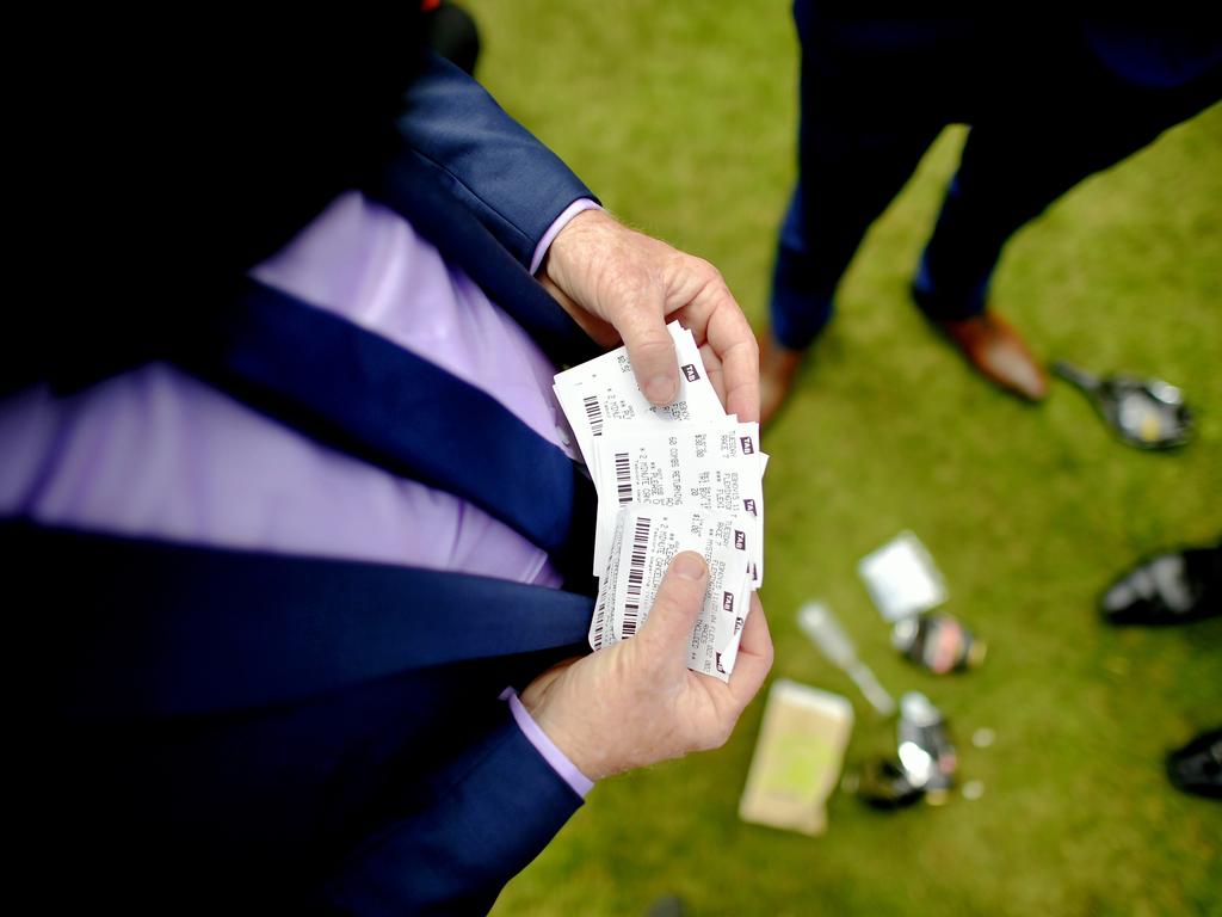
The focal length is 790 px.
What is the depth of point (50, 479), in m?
0.377
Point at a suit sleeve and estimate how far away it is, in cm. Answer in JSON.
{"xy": [487, 157], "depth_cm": 54.2}
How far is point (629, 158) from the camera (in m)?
1.228
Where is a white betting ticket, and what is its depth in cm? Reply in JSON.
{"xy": [649, 568], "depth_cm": 55.6}
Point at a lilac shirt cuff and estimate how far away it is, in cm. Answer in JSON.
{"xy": [547, 746], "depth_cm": 50.6}
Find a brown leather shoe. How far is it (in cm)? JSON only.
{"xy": [999, 355], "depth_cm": 109.8}
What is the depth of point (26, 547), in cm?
36.4
